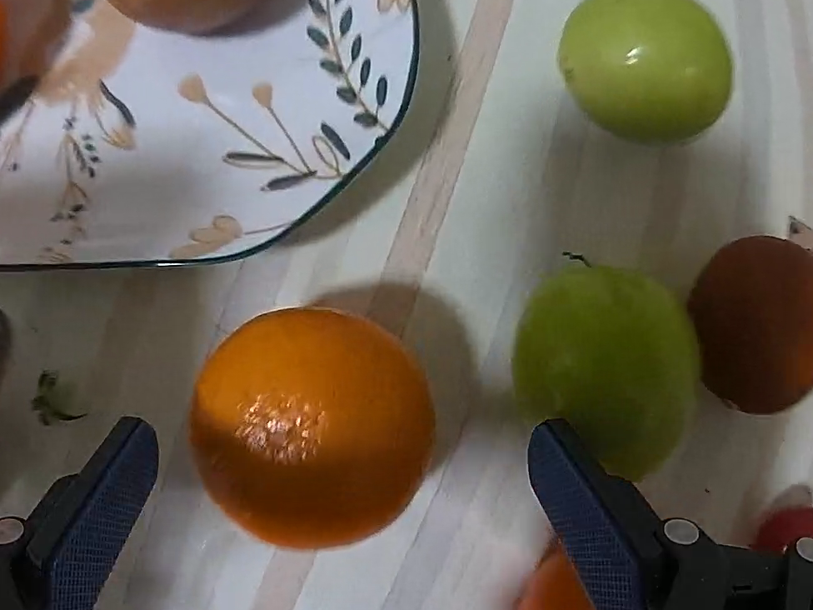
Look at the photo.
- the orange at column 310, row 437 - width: 6.0 centimeters
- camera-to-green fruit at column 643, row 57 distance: 12.3 centimeters
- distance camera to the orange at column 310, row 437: 11.1 centimeters
